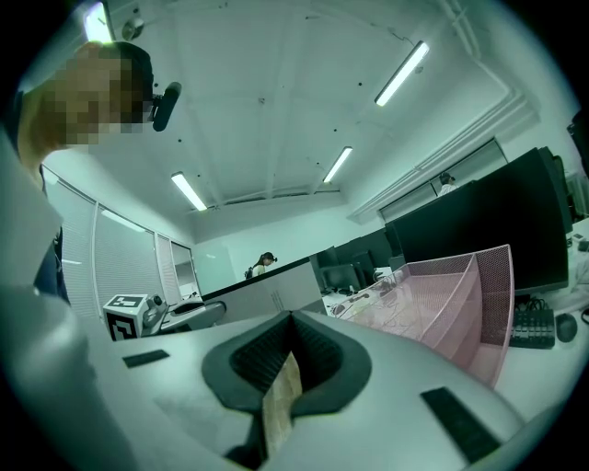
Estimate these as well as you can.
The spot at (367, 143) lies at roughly 2.87 metres from the camera.
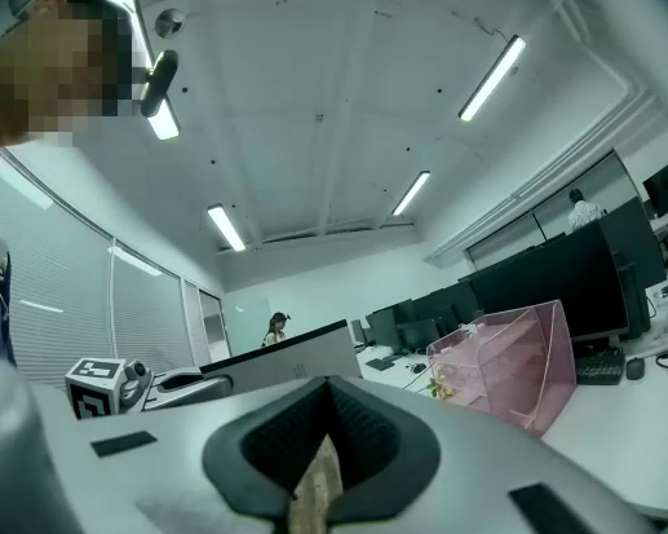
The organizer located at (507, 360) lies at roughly 0.34 metres from the camera.
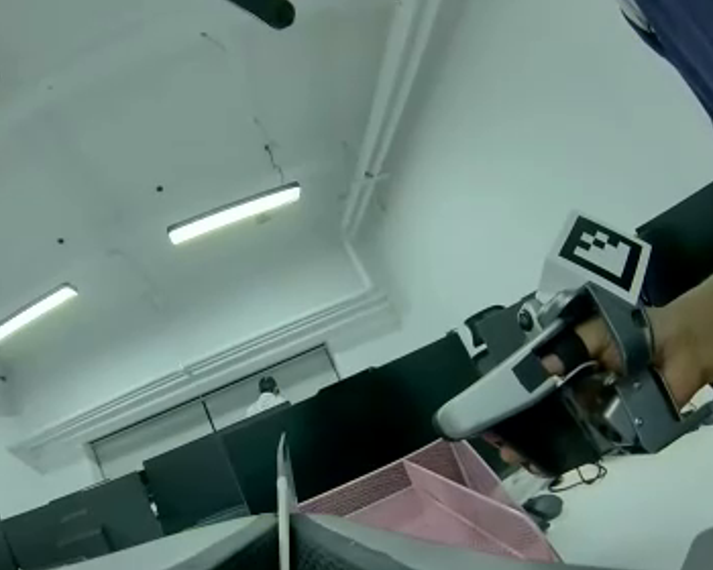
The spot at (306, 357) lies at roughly 3.68 metres from the camera.
